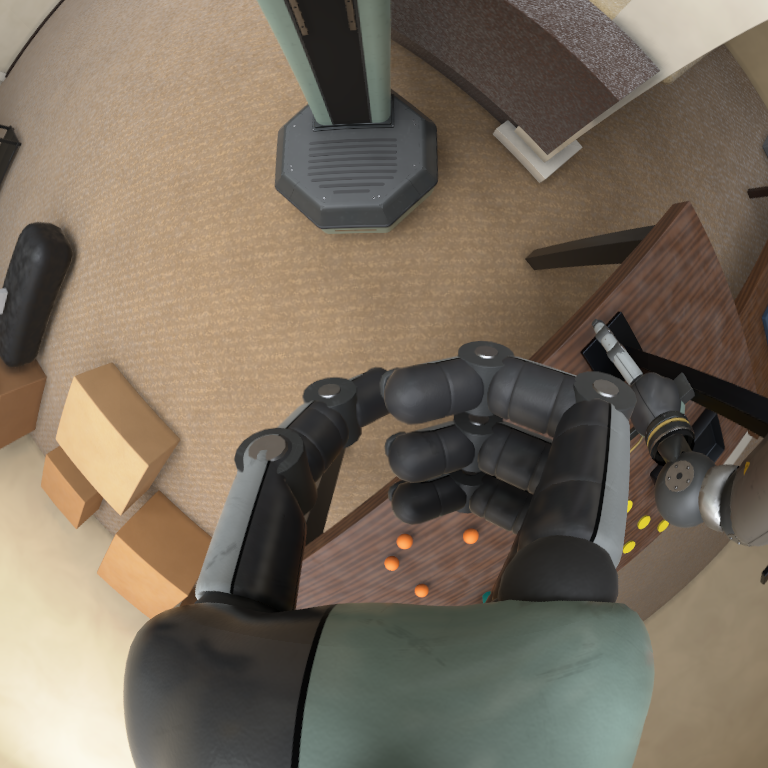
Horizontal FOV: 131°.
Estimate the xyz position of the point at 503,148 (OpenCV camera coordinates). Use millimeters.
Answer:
(468, -923, 1036)

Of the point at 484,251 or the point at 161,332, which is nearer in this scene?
the point at 484,251

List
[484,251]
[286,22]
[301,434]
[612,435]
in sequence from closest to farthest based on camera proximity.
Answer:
1. [612,435]
2. [301,434]
3. [286,22]
4. [484,251]

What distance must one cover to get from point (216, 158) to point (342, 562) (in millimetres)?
1494

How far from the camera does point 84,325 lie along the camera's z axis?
125.0 centimetres

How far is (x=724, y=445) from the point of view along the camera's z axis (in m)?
0.463

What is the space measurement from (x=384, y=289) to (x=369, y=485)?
0.830m

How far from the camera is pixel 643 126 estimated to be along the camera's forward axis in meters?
0.930

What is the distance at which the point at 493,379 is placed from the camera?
84 millimetres

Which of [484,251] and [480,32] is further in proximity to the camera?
[484,251]

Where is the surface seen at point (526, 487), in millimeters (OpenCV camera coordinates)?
(42, 31, 90)

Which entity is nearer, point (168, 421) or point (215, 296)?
point (215, 296)

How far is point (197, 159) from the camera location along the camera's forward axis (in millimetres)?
1052

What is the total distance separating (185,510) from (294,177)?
5.510 feet

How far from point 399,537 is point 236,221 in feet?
4.087

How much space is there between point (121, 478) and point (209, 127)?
1600 millimetres

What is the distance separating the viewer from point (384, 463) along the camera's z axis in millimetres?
1403

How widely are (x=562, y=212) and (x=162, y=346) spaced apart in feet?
5.895

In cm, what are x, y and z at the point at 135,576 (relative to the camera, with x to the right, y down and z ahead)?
(-125.0, 96.9, 116.9)

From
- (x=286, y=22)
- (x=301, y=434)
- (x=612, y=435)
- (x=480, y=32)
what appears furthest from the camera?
(x=480, y=32)

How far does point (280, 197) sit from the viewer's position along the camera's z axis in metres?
1.112

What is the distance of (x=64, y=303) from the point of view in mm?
1215

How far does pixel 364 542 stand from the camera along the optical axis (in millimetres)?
556
